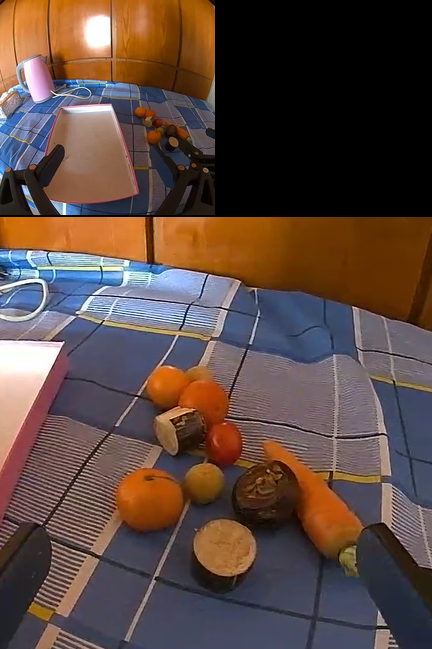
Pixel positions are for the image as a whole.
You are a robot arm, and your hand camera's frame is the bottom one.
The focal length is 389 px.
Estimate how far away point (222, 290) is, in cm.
46.1
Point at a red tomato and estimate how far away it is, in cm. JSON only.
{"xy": [224, 443], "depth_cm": 27.3}
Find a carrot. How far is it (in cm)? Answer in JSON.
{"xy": [315, 500], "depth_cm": 23.1}
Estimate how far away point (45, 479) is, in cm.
25.6
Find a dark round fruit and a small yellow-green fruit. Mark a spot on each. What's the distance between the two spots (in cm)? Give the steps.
Dark round fruit: pixel (265, 495), depth: about 23.1 cm
Small yellow-green fruit: pixel (204, 483), depth: about 24.6 cm
Offset in the image plane: about 3.8 cm
Depth offset = 24.6 - 23.1 = 1.5 cm
Distance = sqrt(offset in the image plane^2 + depth offset^2) = sqrt(3.8^2 + 1.5^2) = 4.1 cm
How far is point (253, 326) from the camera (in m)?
0.417
